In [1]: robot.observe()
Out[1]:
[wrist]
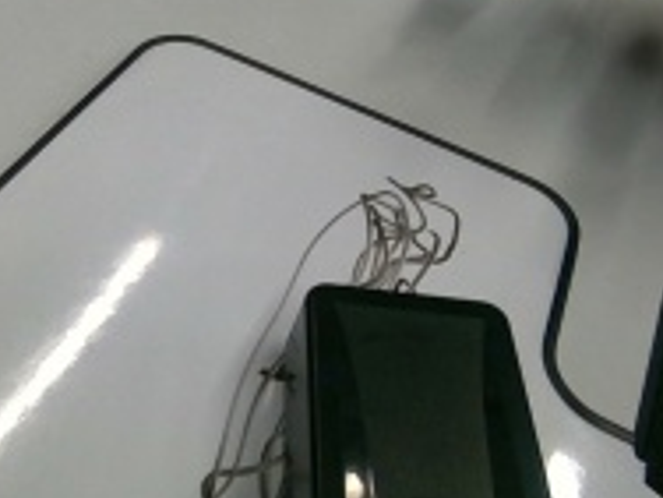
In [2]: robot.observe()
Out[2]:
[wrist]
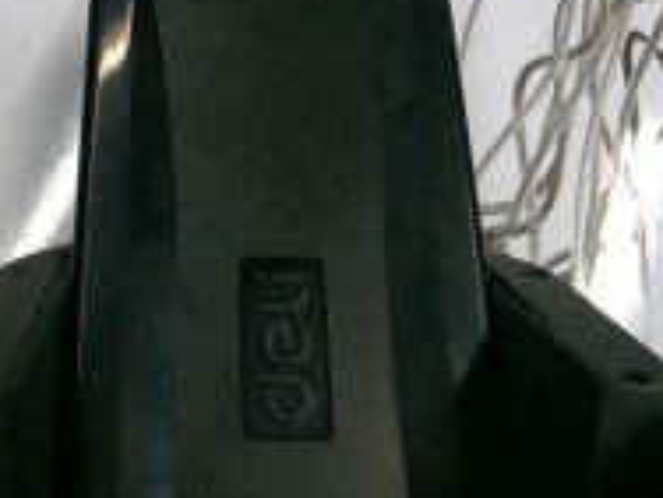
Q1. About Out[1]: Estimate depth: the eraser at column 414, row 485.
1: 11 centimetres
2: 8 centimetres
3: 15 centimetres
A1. 3

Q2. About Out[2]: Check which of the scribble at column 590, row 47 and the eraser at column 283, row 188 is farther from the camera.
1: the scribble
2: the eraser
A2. 1

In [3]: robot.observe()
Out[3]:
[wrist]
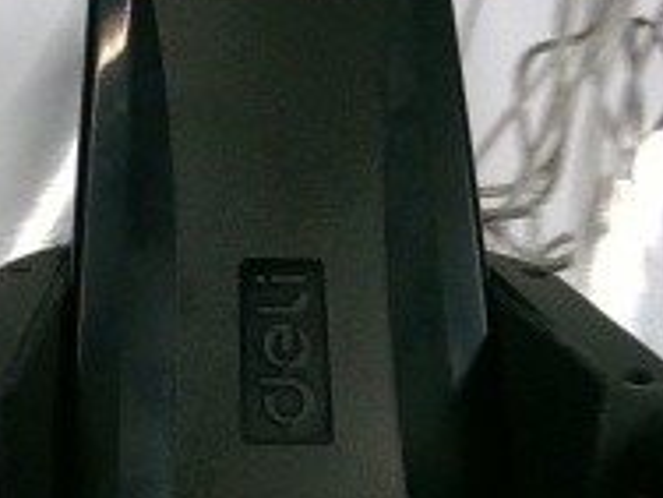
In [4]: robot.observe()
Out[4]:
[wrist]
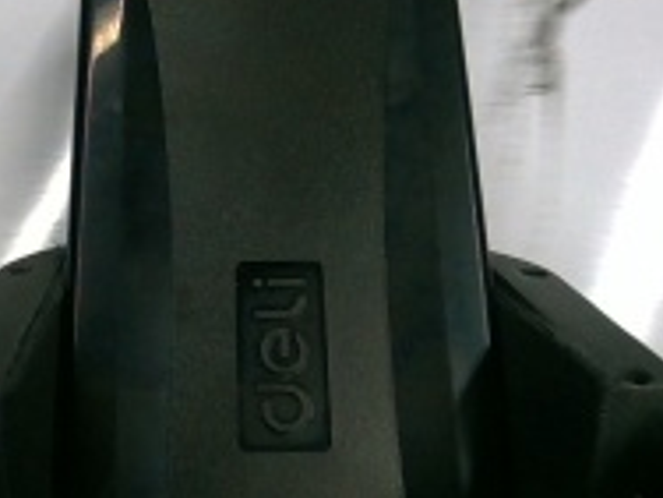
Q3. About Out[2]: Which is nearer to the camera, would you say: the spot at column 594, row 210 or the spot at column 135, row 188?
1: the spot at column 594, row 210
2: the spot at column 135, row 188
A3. 2

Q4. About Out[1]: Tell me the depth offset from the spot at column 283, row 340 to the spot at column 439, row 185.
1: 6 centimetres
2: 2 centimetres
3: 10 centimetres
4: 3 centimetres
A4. 1

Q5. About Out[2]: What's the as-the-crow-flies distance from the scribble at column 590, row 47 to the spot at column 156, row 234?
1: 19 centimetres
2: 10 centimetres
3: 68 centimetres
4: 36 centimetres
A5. 2

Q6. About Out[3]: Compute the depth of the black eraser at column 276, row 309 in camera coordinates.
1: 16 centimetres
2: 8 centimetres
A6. 2

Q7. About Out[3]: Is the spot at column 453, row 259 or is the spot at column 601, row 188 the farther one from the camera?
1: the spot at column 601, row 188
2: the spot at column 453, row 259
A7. 1

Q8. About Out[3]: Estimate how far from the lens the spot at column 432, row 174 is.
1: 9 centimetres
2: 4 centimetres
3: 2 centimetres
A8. 1

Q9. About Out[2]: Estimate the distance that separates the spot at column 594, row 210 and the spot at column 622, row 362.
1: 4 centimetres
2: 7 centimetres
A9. 2

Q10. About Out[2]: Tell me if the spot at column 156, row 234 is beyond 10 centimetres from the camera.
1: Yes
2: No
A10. 2

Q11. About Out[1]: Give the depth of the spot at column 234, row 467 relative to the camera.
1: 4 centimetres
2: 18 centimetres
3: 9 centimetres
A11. 2

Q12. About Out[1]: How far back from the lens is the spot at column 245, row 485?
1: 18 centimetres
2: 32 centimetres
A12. 1

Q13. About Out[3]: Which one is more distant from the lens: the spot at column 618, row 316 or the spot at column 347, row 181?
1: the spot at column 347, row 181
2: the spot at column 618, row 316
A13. 2

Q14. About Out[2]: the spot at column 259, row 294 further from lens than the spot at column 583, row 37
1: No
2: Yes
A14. 1

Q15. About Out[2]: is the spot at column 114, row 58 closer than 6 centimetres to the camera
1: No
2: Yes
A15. 1

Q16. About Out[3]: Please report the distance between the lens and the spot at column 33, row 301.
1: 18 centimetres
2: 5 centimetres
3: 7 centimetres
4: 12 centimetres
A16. 3

